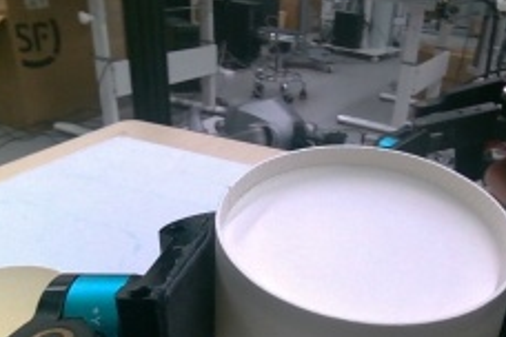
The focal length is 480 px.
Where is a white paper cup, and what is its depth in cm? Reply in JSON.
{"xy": [369, 249], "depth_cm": 8.5}
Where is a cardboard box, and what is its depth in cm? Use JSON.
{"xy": [32, 38], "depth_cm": 208.3}
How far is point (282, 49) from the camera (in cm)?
355.8
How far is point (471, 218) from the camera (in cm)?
9.2
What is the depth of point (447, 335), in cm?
7.2
